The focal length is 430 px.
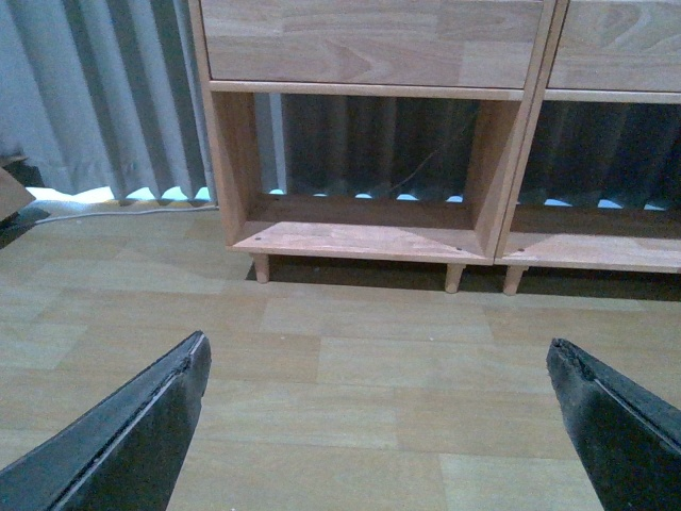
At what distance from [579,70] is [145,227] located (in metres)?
1.093

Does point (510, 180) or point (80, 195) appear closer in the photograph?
point (510, 180)

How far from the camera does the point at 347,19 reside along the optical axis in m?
0.685

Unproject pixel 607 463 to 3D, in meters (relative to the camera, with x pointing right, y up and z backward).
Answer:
(0.052, -0.040, -0.082)

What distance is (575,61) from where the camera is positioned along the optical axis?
70.7cm

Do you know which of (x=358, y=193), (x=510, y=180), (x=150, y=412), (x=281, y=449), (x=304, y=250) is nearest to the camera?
(x=150, y=412)

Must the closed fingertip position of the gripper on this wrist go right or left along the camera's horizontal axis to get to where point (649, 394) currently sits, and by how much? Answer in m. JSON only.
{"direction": "right", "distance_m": 0.050}

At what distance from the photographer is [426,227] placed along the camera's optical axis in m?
1.048

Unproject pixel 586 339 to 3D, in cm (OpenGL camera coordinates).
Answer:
(51.3, -16.2, -87.7)

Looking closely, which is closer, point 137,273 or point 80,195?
point 137,273

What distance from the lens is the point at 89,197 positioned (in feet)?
4.155

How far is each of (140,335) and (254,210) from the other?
0.410 metres

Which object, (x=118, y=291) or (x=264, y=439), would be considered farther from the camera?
(x=118, y=291)

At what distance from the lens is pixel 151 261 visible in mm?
1071

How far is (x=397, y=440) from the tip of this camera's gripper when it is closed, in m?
0.647

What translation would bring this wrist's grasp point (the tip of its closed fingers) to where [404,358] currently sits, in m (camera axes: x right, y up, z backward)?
(0.118, -0.168, -0.730)

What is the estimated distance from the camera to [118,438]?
0.221 ft

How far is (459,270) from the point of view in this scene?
97.1 centimetres

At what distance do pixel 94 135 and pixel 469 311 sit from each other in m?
1.102

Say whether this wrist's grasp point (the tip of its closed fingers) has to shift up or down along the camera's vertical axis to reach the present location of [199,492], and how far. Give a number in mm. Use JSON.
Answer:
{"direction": "down", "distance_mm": 316}

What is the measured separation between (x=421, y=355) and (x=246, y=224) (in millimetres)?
524

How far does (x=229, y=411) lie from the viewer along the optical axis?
0.728 meters

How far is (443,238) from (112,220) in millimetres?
930

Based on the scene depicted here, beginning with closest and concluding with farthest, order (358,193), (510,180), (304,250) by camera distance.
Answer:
(510,180) < (304,250) < (358,193)

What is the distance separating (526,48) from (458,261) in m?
0.439

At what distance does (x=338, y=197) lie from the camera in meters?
1.147

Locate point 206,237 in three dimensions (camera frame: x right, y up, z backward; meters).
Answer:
(-0.362, 0.063, -1.155)
